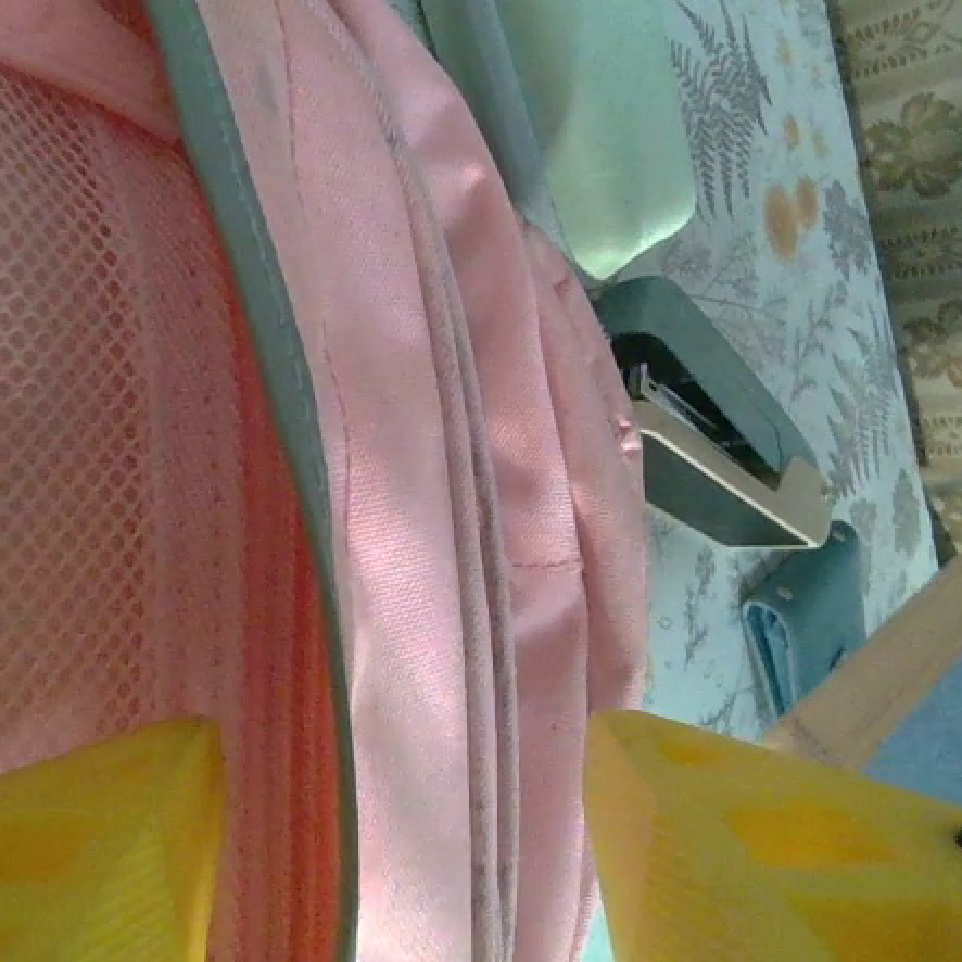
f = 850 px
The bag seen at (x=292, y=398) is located 43 mm from the end effector's fingertips.
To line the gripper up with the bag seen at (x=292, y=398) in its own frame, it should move 14 mm to the left and 32 mm up.
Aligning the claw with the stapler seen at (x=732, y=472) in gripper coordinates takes 123 mm to the right and 73 mm down.
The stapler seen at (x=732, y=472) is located 250 mm from the end effector's fingertips.
